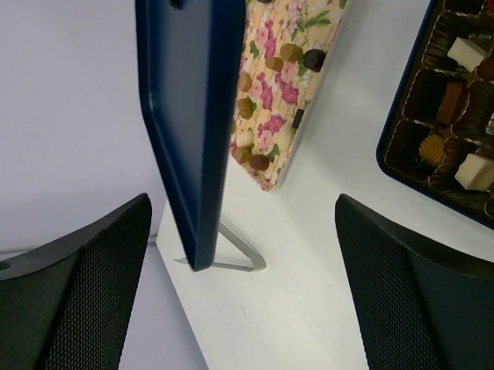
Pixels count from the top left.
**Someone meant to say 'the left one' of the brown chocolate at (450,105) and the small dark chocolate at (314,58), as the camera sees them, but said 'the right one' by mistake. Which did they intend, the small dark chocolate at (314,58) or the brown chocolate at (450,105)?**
the small dark chocolate

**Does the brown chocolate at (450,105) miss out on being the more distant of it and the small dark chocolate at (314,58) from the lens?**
yes

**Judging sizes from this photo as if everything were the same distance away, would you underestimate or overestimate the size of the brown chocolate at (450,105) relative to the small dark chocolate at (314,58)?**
overestimate

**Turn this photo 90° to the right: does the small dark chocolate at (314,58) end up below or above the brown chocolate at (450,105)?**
above

